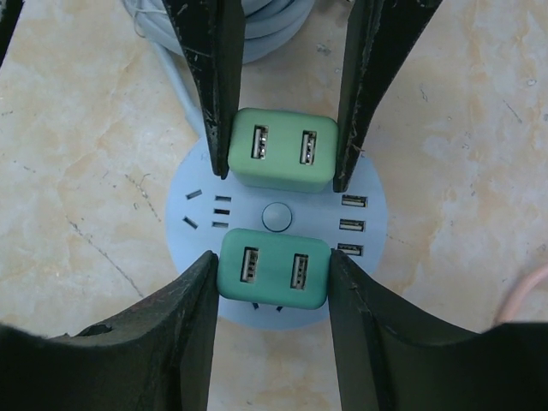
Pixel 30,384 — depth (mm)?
The depth is 40 mm.
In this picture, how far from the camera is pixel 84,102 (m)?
Roughly 0.208 m from the viewpoint.
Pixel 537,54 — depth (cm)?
21.8 cm, roughly.
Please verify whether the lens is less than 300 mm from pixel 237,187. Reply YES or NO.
YES.
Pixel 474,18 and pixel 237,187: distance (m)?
They're about 0.177 m apart.
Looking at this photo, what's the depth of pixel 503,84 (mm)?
That's 217 mm.
